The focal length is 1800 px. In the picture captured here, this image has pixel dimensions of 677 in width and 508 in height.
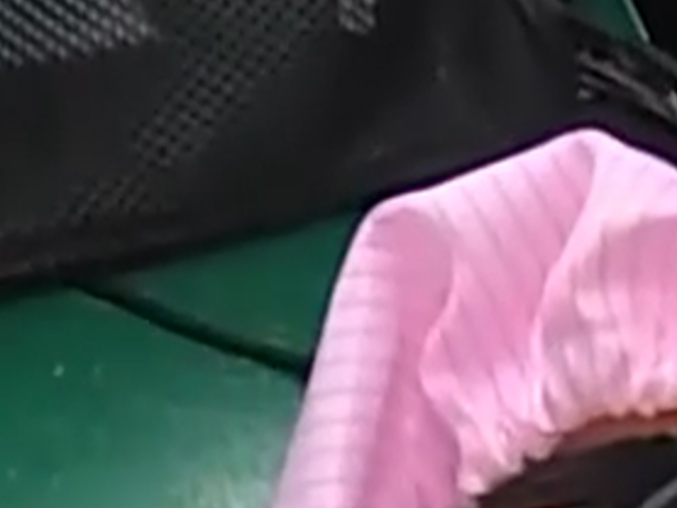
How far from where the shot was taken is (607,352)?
0.301 meters

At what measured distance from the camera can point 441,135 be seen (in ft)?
1.585

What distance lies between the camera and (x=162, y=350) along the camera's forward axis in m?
0.420

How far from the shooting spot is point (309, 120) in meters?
0.460

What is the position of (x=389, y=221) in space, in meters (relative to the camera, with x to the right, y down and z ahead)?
(0.009, -0.006, 0.327)

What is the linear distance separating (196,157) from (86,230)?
3.4cm

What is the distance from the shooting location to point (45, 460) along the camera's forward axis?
0.388 metres

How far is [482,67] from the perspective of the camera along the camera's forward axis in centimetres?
48.4

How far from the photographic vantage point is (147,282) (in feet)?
1.447

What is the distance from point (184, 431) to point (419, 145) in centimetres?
12.2

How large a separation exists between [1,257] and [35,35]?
54 millimetres

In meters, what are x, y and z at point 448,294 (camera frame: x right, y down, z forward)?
(0.019, 0.007, 0.328)

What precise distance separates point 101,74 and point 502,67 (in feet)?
0.377

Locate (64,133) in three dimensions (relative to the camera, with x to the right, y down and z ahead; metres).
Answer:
(-0.066, -0.029, 0.431)

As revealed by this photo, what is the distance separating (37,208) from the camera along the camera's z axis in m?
0.429

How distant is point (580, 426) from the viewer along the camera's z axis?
306mm
